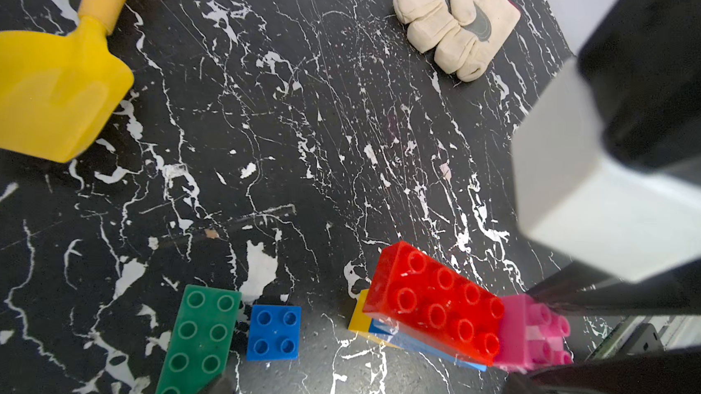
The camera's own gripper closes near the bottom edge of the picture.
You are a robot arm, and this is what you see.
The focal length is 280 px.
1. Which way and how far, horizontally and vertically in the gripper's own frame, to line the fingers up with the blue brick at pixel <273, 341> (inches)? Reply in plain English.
To center the blue brick at pixel <273, 341> on the tool axis, the gripper moves 2.4 in left and 2.0 in down.
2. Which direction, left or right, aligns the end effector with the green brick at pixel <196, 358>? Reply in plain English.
To grasp the green brick at pixel <196, 358>, the jaws have to slide left.
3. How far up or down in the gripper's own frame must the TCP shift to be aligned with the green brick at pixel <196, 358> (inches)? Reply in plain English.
The up/down offset of the green brick at pixel <196, 358> from the tool axis, in the gripper's frame, is 1.7 in down.
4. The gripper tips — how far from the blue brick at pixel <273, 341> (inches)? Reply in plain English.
The distance from the fingertips to the blue brick at pixel <273, 341> is 4.0 in.
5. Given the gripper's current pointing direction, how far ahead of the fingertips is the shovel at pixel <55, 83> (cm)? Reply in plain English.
In the gripper's forward direction, the gap from the tips to the shovel at pixel <55, 83> measures 12.9 cm.
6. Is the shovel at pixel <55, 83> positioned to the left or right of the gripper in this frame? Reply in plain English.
To grasp the shovel at pixel <55, 83>, the jaws have to slide left.
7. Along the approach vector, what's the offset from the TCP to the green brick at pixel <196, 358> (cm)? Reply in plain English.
Along where the gripper points, the separation between its tips and the green brick at pixel <196, 358> is 4.8 cm.
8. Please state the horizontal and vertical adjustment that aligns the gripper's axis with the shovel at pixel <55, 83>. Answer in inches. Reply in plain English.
The sideways and vertical offset from the gripper's axis to the shovel at pixel <55, 83> is 7.7 in left and 3.5 in up.
